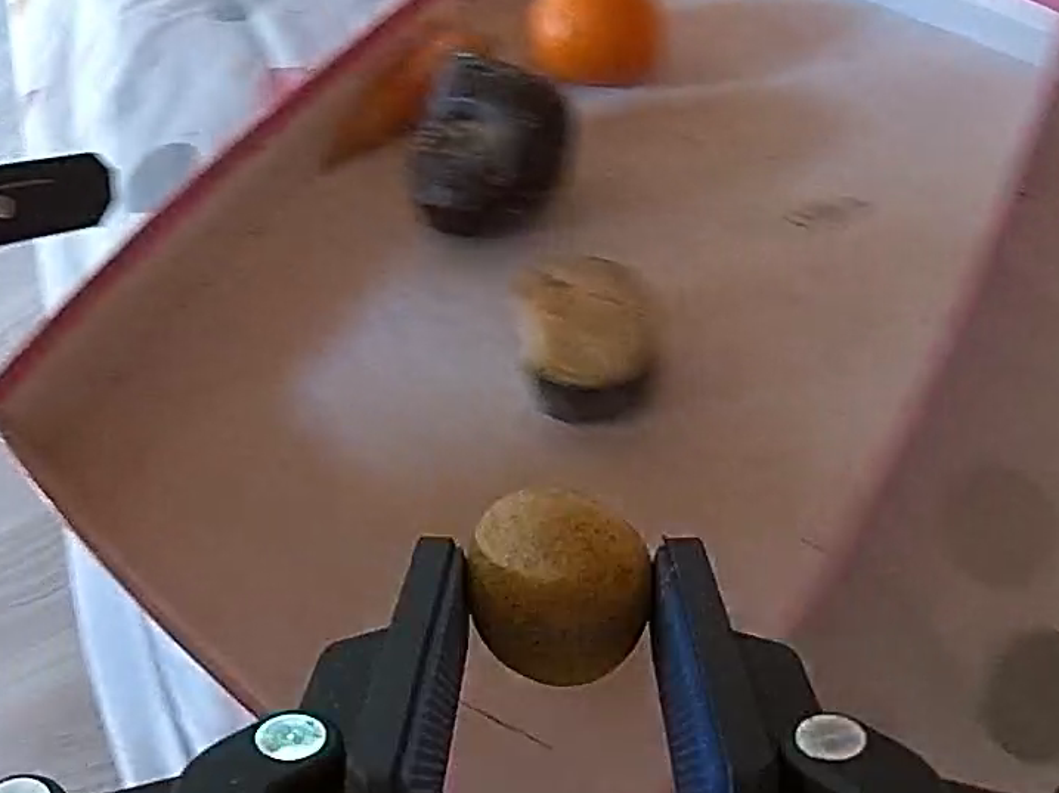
<question>Tell which is farther away: the small tan fruit chunk or the pink-edged tray.</question>
<answer>It would be the pink-edged tray.</answer>
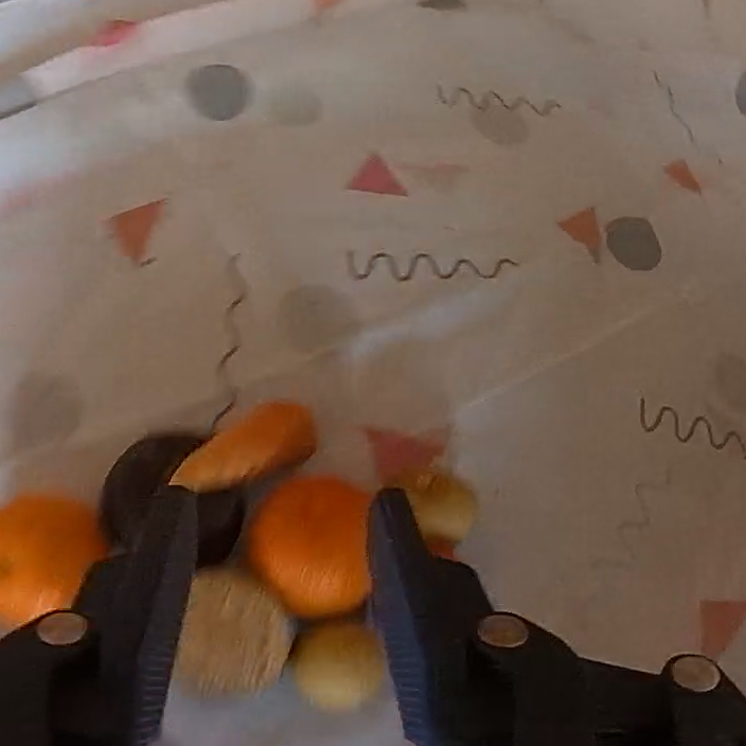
<question>Tell which is farther away: the patterned cloth or the carrot.</question>
<answer>It would be the patterned cloth.</answer>
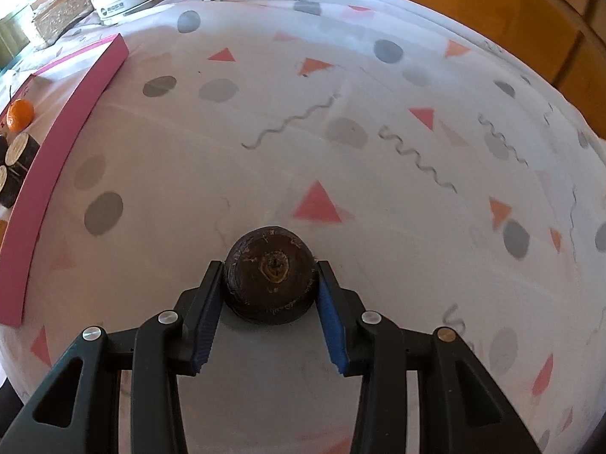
<question>Tell which is farther away: the patterned cloth or the dark brown round fruit.</question>
<answer>It would be the patterned cloth.</answer>
